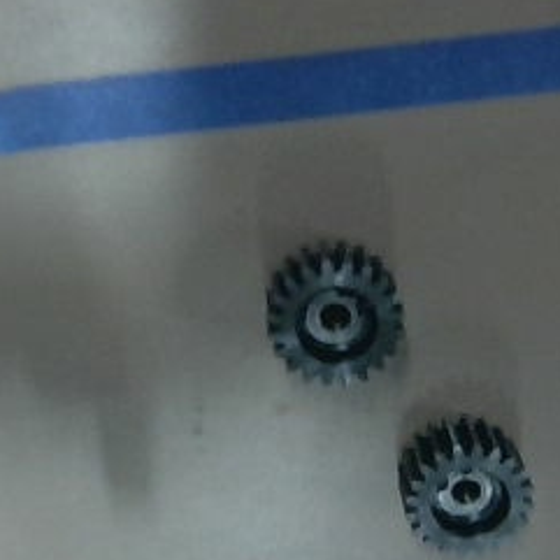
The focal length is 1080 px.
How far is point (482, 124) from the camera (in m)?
0.168
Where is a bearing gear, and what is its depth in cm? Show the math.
Position in the image: (335, 324)
Edges: (335, 245), (335, 382)
Span in the image = 382 - 245 = 137 px
True span: about 2.2 cm
Distance from the camera = focal length * true span / span in the image = 1080 * 2.2 / 137 = 17.3 cm
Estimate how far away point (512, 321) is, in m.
0.179
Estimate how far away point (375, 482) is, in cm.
18.8
